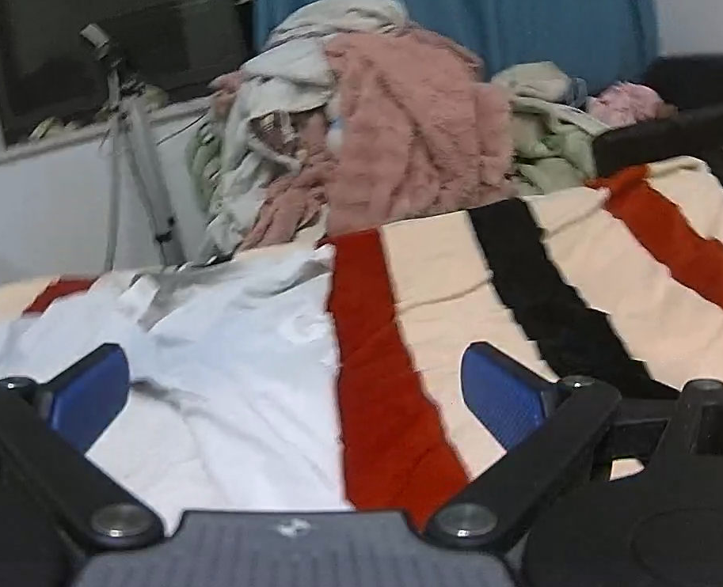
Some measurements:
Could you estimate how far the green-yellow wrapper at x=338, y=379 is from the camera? I can't tell, because I don't see any green-yellow wrapper.
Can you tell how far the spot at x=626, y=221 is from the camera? Maybe 68.4cm.
